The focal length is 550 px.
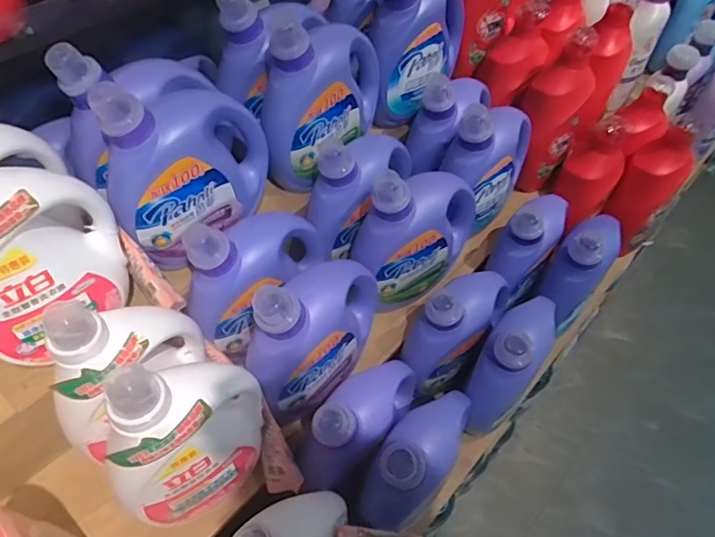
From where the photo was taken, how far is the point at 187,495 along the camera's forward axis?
689mm

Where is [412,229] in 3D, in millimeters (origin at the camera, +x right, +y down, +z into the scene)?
(85, -61, 851)

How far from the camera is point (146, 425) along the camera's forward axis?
0.563m

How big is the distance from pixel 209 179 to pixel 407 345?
1.364 ft

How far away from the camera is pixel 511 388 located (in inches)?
33.84

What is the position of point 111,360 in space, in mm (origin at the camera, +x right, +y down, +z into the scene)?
(-277, 103, 617)

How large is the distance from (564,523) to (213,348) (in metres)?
1.508

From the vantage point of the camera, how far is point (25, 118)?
880 millimetres

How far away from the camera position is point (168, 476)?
2.072 feet

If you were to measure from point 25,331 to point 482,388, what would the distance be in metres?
0.630

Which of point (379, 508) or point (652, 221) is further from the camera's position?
point (652, 221)

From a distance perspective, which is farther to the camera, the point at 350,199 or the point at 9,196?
the point at 350,199

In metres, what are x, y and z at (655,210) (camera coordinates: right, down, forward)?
(0.688, -0.133, 1.261)

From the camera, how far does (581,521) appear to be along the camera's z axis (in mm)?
1813

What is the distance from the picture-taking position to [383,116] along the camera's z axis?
3.470 ft

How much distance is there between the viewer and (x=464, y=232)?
0.984m

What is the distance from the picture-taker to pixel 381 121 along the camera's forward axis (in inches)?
41.88

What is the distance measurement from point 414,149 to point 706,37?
4.376 ft

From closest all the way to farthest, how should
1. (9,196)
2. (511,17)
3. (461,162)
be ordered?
(9,196) < (461,162) < (511,17)

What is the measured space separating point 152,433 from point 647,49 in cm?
158.8

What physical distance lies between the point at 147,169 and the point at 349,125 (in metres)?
0.361

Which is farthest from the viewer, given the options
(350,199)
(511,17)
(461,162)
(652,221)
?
(652,221)
